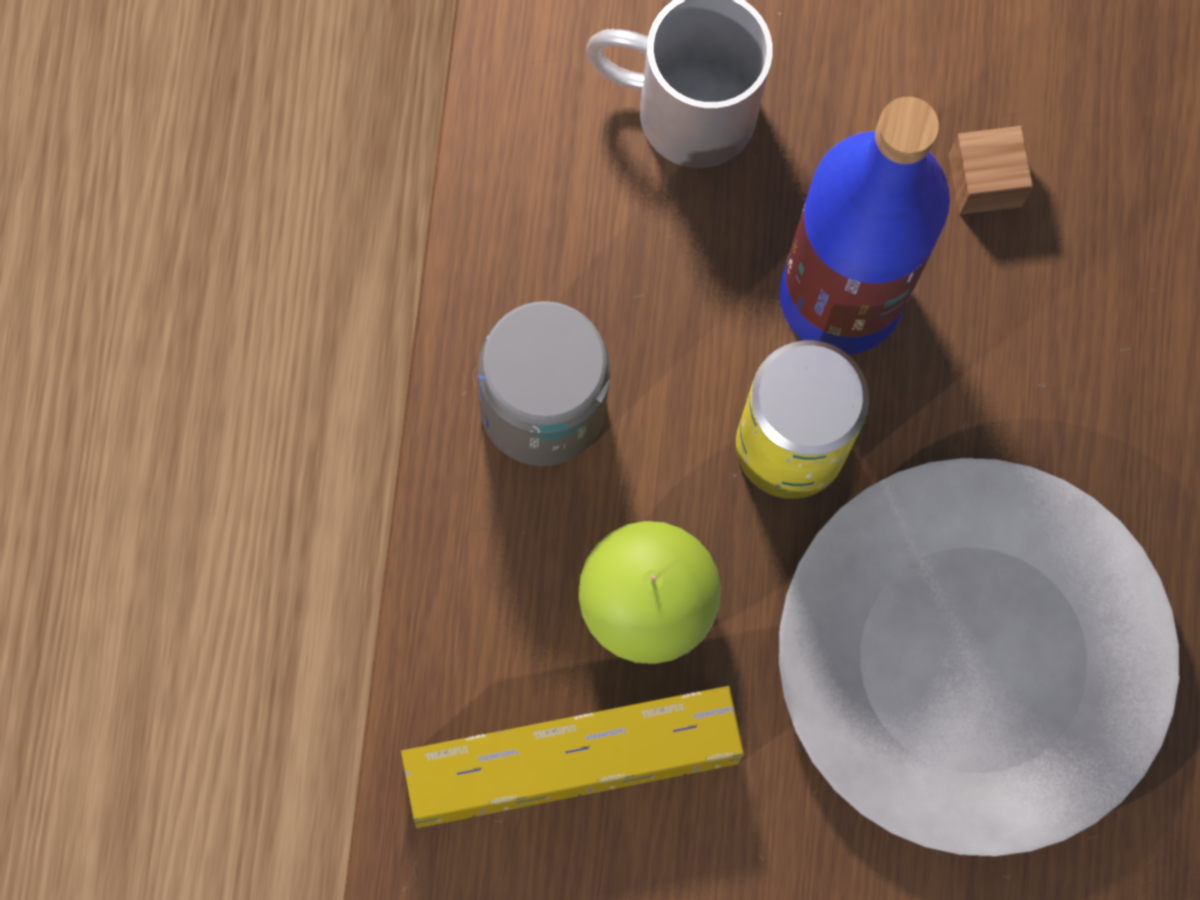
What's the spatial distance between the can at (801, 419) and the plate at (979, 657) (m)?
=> 0.20 meters.
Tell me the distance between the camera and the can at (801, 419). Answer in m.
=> 1.60 meters.
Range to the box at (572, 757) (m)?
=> 1.63 meters.
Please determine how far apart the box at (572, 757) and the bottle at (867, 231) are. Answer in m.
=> 0.34 meters.
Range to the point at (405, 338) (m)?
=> 2.58 meters.
